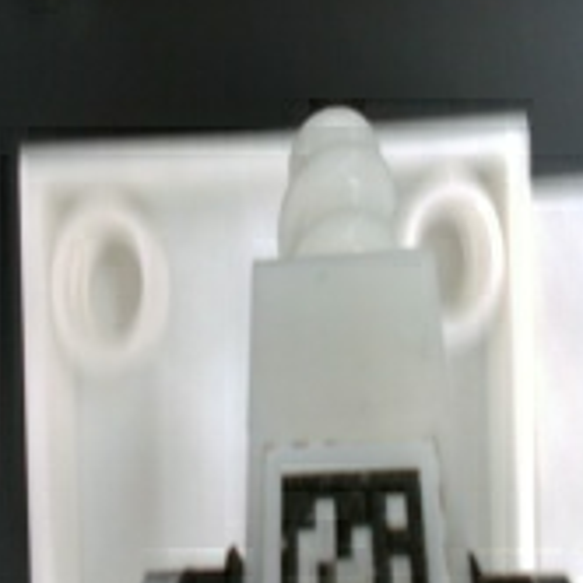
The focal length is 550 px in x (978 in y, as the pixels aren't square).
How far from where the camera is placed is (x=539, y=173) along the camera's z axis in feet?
0.696

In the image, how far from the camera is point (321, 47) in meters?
0.212

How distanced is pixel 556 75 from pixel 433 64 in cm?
4.8

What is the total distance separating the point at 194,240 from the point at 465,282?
10.3 centimetres

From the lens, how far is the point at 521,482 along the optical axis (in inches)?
7.23

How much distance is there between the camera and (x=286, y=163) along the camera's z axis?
212 millimetres

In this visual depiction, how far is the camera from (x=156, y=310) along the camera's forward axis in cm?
21.0

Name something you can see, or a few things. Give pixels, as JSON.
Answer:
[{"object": "leg", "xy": [352, 352]}]

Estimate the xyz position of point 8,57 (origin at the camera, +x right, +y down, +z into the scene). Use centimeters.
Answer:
(-10.5, -4.9, 21.3)

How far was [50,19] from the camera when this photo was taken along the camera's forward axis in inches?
8.40

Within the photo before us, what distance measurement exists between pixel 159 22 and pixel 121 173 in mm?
35

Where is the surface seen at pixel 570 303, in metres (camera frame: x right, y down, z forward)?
(0.108, 0.003, 0.211)

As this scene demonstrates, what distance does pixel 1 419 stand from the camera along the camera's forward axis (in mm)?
212

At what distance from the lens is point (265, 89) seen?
0.212 m

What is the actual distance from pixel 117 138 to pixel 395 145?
0.105 metres
